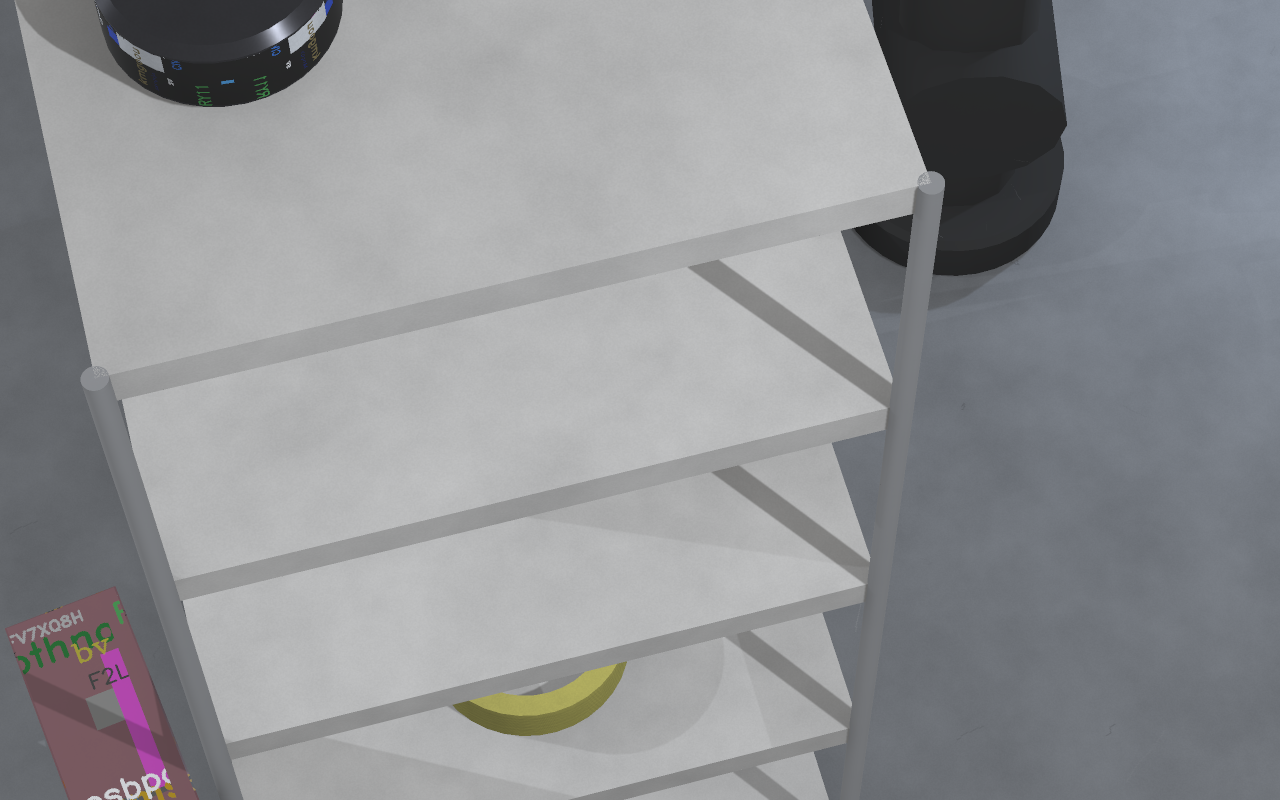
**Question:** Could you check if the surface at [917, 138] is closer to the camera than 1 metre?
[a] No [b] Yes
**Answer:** [a] No

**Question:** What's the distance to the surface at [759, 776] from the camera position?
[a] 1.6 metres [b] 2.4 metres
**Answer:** [a] 1.6 metres

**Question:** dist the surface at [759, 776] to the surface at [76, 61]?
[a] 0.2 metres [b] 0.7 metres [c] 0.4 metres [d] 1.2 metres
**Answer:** [b] 0.7 metres

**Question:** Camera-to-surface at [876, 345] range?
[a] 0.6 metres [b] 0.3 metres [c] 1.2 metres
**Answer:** [c] 1.2 metres

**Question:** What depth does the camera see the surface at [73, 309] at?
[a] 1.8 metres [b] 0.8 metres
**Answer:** [a] 1.8 metres

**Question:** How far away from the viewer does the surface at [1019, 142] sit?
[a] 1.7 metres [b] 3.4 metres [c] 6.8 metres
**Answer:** [a] 1.7 metres

